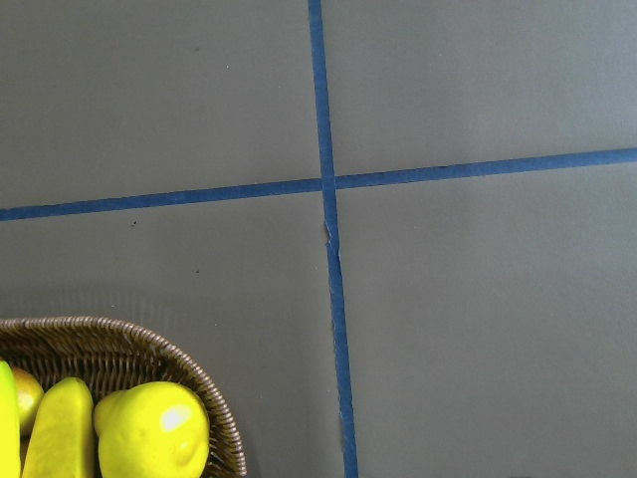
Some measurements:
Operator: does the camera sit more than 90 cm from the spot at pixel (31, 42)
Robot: no
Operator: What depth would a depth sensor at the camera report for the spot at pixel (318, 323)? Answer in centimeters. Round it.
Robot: Depth: 36 cm.
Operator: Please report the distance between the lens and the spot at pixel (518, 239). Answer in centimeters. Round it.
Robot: Roughly 35 cm.
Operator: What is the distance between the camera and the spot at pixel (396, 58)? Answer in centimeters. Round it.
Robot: 36 cm.
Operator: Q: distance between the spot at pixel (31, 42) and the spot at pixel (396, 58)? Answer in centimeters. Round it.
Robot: Just about 30 cm.
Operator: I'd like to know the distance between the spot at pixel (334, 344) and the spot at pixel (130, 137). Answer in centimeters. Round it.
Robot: My estimate is 23 cm.
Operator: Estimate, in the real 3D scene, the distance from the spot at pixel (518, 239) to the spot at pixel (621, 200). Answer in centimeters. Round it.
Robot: roughly 8 cm
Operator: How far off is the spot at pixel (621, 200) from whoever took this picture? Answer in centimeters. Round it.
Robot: Maybe 34 cm.
